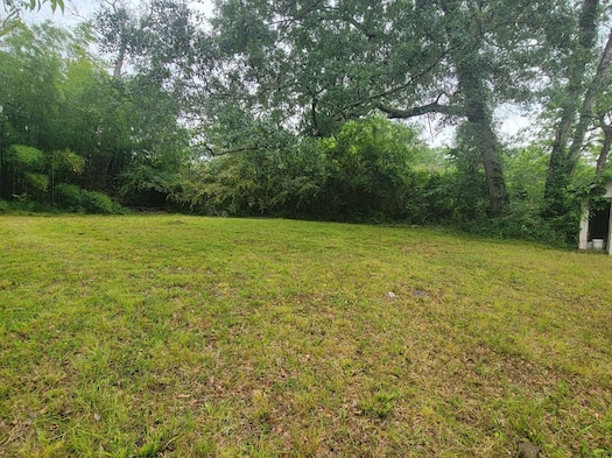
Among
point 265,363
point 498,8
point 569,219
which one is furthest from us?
point 569,219

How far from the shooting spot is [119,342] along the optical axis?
6.06 feet

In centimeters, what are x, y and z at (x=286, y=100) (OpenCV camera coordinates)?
(-31, -219, 496)

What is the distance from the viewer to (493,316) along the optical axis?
7.81 feet

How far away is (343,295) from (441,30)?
12.6 feet

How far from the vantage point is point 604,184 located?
580 cm

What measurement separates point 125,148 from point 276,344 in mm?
9225

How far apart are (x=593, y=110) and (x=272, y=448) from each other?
28.3 feet

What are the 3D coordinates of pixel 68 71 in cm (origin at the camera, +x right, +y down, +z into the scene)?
(-556, -367, 713)

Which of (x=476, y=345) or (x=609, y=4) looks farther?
(x=609, y=4)

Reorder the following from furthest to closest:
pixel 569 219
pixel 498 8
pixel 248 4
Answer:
pixel 569 219, pixel 248 4, pixel 498 8

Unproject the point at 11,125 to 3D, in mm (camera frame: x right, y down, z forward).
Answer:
(-6510, -2267, 6733)

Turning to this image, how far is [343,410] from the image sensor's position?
1.38 metres

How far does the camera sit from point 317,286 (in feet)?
9.76

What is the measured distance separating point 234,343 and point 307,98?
13.5ft

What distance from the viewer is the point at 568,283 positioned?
10.9 ft

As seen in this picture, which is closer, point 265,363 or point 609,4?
point 265,363

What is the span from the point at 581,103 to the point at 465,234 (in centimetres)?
352

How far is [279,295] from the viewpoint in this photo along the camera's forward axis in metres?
2.70

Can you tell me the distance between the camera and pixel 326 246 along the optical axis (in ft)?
16.0

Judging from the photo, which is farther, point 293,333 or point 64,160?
point 64,160

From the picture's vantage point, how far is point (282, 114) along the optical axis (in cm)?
500

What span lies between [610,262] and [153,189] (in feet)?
39.2
